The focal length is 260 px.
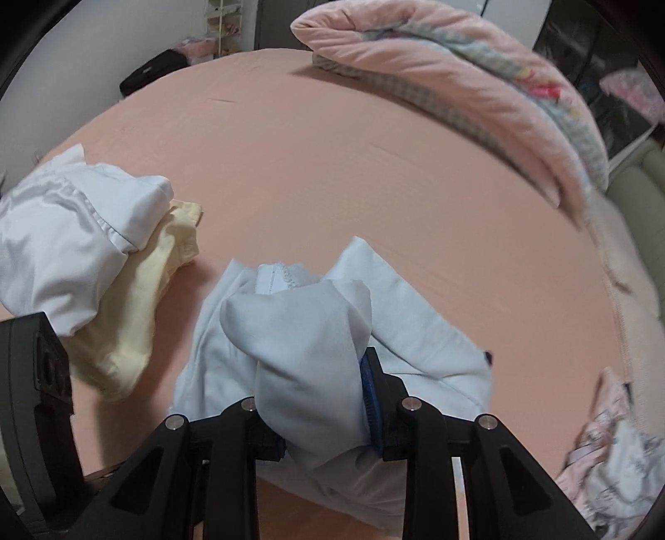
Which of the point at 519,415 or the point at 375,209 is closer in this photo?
the point at 519,415

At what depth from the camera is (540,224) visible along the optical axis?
36.2cm

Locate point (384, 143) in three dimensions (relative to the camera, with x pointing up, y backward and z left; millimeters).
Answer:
(248, -381, -88)

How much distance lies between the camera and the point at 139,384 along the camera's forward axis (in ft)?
0.497

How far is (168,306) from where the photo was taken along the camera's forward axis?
19.1 centimetres

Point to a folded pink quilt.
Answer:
[457,71]

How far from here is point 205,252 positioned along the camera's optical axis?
0.737 feet

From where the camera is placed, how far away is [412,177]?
1.108 ft

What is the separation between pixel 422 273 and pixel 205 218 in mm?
237

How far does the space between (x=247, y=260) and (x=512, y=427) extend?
0.309 meters

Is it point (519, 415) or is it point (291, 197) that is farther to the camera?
point (291, 197)

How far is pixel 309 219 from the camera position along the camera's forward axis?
0.264 meters

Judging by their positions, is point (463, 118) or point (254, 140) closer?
point (254, 140)

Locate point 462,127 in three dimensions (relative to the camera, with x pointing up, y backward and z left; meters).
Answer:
(0.408, -0.493, -0.327)

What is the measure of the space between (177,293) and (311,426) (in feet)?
0.598

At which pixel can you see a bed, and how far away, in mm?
[333,146], 350 mm

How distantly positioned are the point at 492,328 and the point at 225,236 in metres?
0.293

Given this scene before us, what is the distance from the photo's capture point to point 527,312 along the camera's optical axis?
0.250 m

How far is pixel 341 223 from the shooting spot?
0.875 feet
